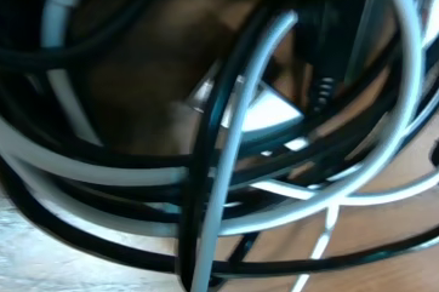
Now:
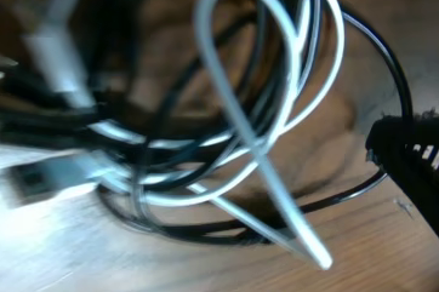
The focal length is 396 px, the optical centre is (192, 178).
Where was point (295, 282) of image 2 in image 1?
out of view
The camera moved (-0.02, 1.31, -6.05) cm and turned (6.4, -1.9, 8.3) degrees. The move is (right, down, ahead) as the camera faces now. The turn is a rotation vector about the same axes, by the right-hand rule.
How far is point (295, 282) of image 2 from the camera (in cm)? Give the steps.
Match in image 1: out of view, so can't triangulate
Depth by eye ~ 22.2 cm
